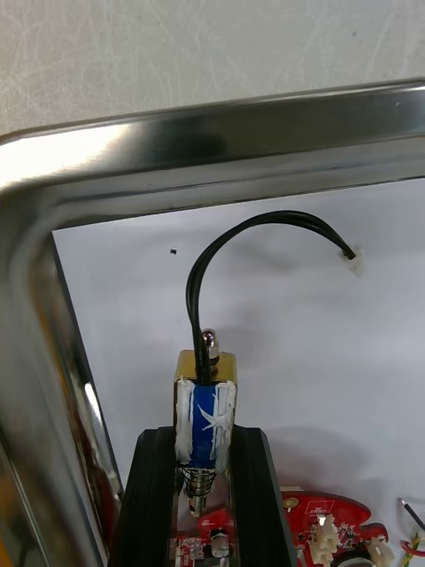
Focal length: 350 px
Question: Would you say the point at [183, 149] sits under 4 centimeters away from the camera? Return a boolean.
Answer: false

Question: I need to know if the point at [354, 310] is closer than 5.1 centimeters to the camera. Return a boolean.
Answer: false

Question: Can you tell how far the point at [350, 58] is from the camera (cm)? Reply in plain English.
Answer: Its depth is about 9.7 centimeters.

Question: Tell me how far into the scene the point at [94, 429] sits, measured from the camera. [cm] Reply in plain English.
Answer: Roughly 12.0 centimeters.

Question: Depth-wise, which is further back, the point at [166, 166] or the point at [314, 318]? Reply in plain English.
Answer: Farther: the point at [314, 318]

